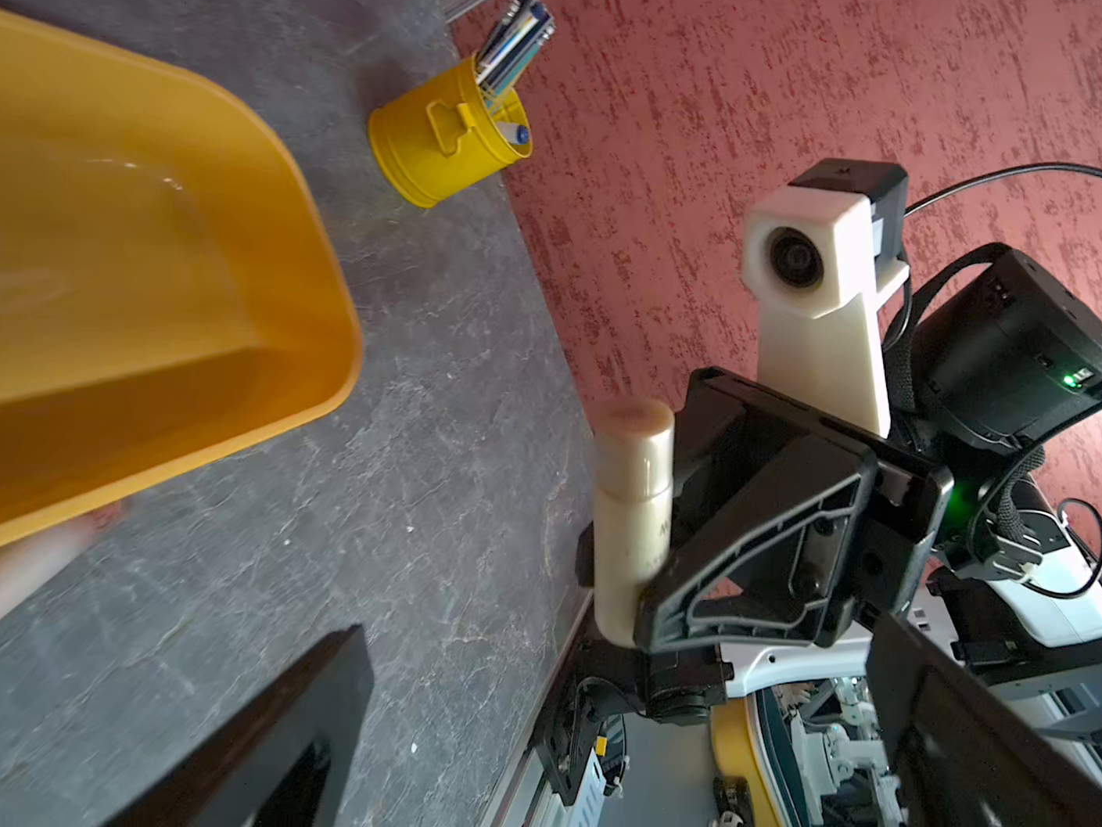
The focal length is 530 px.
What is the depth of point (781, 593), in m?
0.17
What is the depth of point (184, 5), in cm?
33.6
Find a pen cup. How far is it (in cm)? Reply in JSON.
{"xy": [439, 147], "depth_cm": 45.5}
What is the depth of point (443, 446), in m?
0.44
